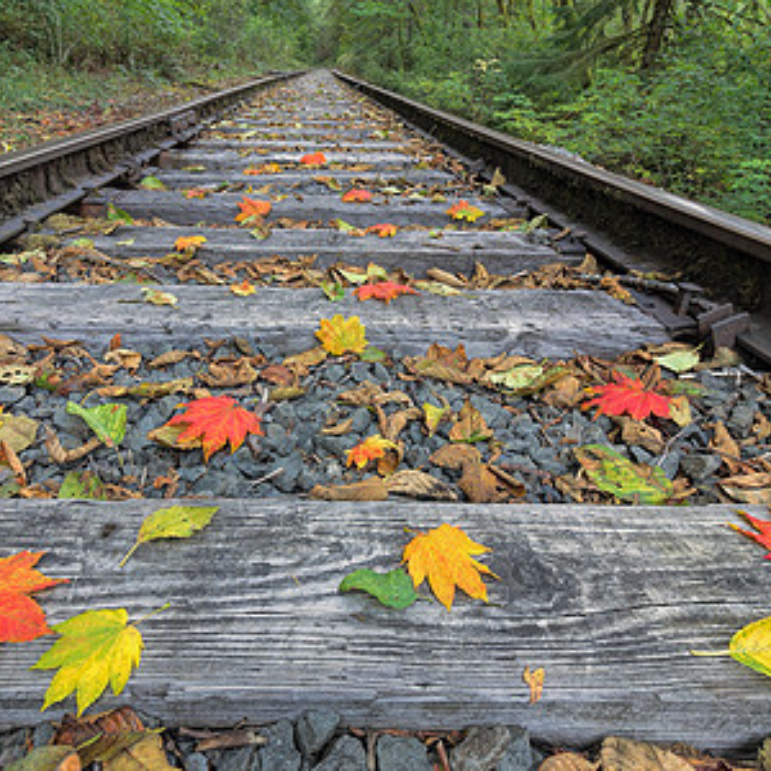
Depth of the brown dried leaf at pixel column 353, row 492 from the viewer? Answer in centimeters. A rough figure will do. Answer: approximately 78 centimeters
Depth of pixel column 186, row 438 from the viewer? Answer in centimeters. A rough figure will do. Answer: approximately 85 centimeters
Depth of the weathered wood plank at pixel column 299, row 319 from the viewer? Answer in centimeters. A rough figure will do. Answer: approximately 114 centimeters
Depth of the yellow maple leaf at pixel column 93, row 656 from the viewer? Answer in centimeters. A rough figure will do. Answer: approximately 55 centimeters
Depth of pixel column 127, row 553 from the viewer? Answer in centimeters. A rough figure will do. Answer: approximately 63 centimeters
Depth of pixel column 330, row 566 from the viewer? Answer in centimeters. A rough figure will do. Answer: approximately 63 centimeters
